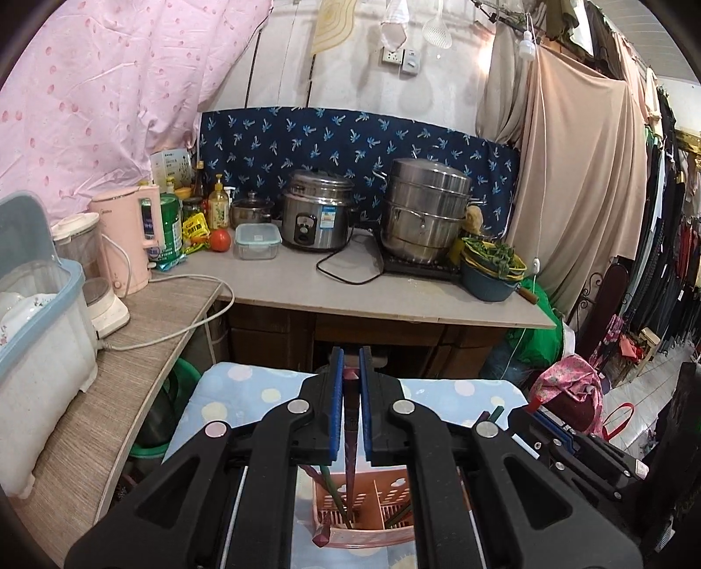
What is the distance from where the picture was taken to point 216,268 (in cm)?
72.7

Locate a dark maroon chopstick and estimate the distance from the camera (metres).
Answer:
[350,438], 0.108 metres

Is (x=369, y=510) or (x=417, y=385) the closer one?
(x=369, y=510)

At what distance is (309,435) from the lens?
7.1cm

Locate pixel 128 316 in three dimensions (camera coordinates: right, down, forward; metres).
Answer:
(-0.454, 0.066, 0.409)

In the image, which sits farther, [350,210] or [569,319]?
[569,319]

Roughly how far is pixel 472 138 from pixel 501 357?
0.965 meters

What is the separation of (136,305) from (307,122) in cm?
90.2

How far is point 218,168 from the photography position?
40.32 inches

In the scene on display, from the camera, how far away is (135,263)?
487 millimetres

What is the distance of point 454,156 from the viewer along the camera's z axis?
1020mm

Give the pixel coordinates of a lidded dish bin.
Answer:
(39, 314)

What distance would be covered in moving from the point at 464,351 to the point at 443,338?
116mm

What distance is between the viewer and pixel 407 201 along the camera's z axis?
78.4 cm

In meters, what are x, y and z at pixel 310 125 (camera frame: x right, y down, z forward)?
(-0.163, -0.640, 0.947)

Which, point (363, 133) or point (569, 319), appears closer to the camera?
point (363, 133)

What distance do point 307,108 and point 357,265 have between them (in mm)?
674

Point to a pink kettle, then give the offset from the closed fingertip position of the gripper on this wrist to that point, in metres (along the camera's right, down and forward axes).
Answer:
[128, 237], offset (-0.508, -0.140, 0.321)

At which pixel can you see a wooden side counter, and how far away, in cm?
[132, 350], 36.0 cm

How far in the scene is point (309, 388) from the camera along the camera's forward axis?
0.304ft

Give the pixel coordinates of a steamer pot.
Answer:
(425, 210)

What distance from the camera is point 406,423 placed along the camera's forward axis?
2.83 inches

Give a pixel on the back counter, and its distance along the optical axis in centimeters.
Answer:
(350, 289), 74.1 centimeters
